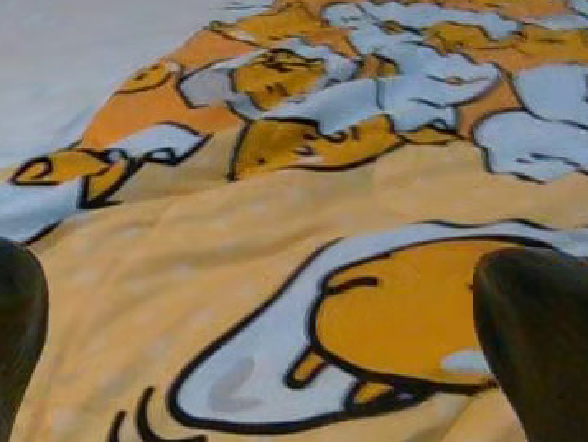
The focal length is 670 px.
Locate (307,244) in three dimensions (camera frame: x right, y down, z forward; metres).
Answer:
(0.006, 0.013, 0.373)

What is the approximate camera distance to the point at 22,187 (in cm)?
39.7

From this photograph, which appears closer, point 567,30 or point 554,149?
point 554,149

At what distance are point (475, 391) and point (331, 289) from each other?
85 millimetres

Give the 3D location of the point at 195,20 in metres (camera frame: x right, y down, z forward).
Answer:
(-0.129, -0.261, 0.851)

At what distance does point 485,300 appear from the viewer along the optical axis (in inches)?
4.21

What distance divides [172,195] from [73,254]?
85mm

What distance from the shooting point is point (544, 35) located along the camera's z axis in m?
0.782

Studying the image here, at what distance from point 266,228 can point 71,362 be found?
13.9 centimetres

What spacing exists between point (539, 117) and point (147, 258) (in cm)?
35.6

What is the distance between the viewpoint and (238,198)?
0.414 m

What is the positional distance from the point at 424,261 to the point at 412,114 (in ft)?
0.731

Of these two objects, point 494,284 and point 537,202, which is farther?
point 537,202

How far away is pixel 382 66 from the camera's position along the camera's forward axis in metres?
0.661

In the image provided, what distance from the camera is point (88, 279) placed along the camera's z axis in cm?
33.7

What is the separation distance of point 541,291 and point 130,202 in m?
0.343

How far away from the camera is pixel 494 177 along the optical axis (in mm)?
458

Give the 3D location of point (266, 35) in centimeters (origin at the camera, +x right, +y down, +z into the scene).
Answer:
(-3.3, -21.4, 76.6)

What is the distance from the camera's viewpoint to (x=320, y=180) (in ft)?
1.450

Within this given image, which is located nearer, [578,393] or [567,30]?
[578,393]

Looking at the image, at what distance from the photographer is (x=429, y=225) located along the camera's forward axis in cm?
38.6

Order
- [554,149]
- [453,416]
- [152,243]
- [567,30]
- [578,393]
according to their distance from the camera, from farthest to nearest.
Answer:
[567,30] > [554,149] > [152,243] > [453,416] > [578,393]

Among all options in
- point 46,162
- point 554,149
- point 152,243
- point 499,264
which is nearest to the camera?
point 499,264
